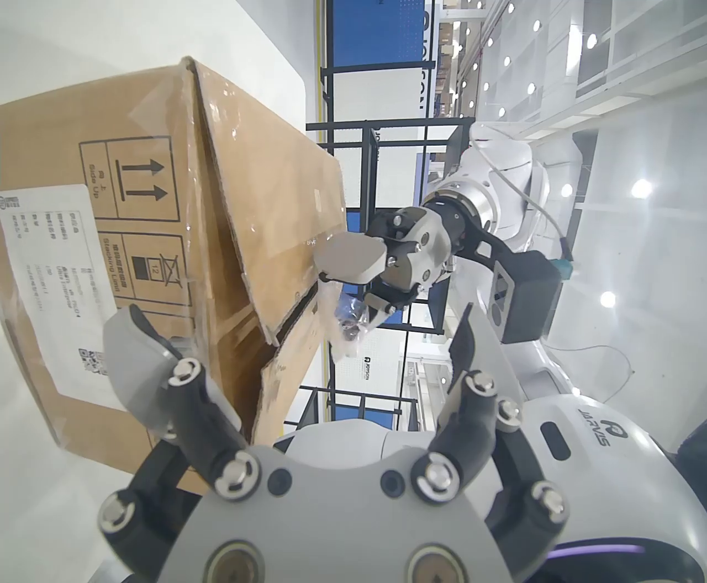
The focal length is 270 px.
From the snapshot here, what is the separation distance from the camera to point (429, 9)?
225.9 centimetres

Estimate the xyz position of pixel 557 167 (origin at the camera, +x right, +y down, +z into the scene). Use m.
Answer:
(3.624, -2.122, 4.141)

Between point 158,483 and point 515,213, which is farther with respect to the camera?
point 515,213

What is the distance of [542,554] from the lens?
5.3cm

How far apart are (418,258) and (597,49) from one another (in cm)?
563.5

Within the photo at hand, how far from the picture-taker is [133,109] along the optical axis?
0.325 ft

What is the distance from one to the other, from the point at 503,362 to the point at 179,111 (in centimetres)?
15.4

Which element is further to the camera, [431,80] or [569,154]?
[569,154]

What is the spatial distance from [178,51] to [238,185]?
0.954ft

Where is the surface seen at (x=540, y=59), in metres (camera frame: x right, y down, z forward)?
(3.151, -3.676, 3.733)

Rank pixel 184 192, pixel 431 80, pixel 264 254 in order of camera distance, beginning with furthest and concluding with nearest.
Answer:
pixel 431 80, pixel 264 254, pixel 184 192

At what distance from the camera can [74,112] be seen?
0.103 metres

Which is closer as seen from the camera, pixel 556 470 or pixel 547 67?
pixel 556 470

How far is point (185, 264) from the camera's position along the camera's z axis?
11.2 centimetres

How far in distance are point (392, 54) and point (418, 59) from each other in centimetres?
25.6

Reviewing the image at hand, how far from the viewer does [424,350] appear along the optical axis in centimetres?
442.5

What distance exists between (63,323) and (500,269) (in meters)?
0.283

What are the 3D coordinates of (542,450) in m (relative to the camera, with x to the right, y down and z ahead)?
(0.292, 0.221, 0.358)

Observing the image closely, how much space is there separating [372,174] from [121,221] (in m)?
1.149

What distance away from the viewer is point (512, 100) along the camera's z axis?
4.295 m

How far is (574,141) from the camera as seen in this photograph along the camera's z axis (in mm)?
3948

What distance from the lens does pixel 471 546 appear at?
4.6 cm

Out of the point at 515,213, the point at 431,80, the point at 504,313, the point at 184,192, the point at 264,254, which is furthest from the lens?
the point at 431,80
